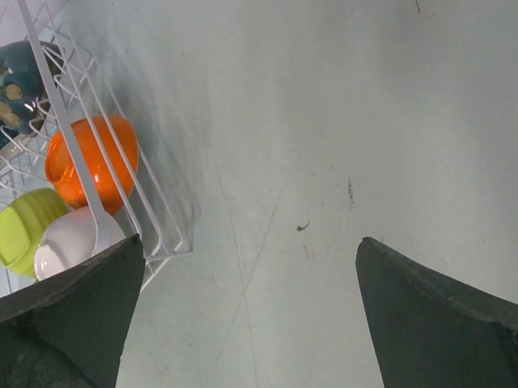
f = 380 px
Query: How far do I shift left or right to line up with the bowl seen at (61, 172)? Roughly is fine. Spell it out.
Result: left: nineteen centimetres
Query: Tool tip moves 30 centimetres along its heading. Still short of the bowl seen at (61, 172) afterwards?
Result: nope
